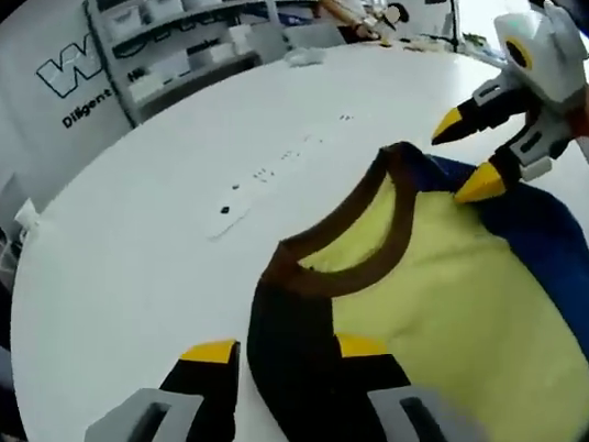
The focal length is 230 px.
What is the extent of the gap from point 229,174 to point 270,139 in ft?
0.278

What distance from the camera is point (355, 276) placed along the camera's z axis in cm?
15.4

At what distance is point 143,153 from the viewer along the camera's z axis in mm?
386

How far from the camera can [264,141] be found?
0.309 metres

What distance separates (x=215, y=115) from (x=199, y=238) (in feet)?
1.069

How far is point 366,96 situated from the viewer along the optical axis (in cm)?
38.7

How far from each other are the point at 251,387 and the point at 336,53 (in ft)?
3.520

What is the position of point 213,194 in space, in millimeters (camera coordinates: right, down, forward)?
(-89, -30, 246)

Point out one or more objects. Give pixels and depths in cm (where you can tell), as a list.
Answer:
- brown collar band (353,258)
- white counter (149,220): 23.8 cm
- thin knit T-shirt (457,297): 12.9 cm

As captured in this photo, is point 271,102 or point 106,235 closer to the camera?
point 106,235

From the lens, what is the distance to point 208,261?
0.187 meters

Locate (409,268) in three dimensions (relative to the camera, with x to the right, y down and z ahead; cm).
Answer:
(8.3, 3.3, 15.1)

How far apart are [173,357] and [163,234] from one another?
131mm

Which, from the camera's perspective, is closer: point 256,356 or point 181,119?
point 256,356

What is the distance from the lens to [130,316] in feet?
0.514

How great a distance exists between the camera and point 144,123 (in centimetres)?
55.8

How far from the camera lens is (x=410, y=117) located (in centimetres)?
31.3

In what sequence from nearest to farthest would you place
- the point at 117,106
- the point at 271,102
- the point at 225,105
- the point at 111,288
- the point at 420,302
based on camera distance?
the point at 420,302
the point at 111,288
the point at 271,102
the point at 225,105
the point at 117,106
